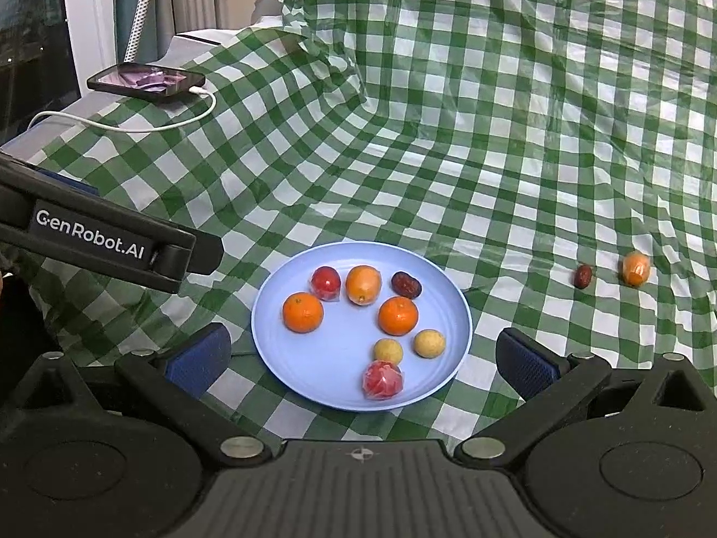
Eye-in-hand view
The direct distance between the orange fruit located at (301, 309) and the cloth located at (511, 98) works out to 0.506 metres.
From the lens, the cloth located at (511, 98) is about 0.637 metres away.
The small red tomato-like fruit located at (326, 284) is at a depth of 0.395 metres.
From the image, the width of the orange fruit located at (301, 309) is estimated at 0.037 metres.
